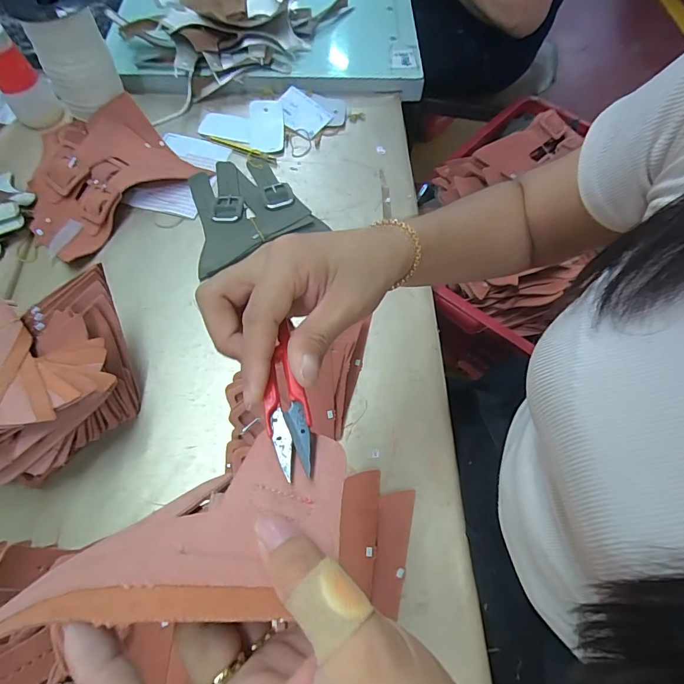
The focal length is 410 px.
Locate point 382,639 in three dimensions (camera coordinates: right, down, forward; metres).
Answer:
(0.013, 0.095, 0.132)

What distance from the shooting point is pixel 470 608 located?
1.203ft

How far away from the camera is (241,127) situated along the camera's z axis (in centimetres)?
64.2

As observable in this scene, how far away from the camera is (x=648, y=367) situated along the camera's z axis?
0.664ft

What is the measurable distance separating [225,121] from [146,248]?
0.842 feet

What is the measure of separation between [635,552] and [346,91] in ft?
2.339

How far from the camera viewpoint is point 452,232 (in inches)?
12.02

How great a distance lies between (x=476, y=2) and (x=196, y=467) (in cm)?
87.0

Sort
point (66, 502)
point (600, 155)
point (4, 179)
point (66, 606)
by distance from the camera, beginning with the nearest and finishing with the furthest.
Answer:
point (66, 606) < point (600, 155) < point (66, 502) < point (4, 179)

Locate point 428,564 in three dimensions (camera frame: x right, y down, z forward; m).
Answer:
(0.080, 0.207, 0.384)

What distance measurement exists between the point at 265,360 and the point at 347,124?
1.891ft

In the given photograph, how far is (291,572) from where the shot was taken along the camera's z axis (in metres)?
0.142

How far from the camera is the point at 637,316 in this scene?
0.674 feet

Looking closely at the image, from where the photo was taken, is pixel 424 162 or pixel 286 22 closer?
pixel 286 22

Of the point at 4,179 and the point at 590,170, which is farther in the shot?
the point at 4,179

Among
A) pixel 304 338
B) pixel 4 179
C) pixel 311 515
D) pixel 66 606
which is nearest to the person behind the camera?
pixel 66 606

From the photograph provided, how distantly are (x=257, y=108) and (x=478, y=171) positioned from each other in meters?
0.388

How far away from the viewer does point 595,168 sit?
0.267 metres

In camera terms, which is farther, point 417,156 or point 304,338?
point 417,156

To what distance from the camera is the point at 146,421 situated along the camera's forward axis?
17.52 inches

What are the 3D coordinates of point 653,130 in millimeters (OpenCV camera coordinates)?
(168, -114, 222)

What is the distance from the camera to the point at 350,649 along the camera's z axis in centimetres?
12.8

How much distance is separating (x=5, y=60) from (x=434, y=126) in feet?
4.278
